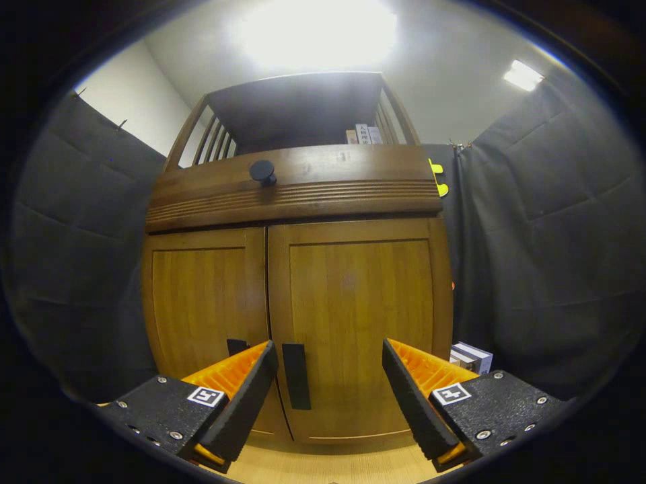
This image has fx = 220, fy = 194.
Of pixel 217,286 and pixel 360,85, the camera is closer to pixel 217,286.
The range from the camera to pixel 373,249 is 0.306 meters.
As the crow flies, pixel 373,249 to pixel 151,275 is 0.395 meters.
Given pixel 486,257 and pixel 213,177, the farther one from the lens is pixel 486,257.
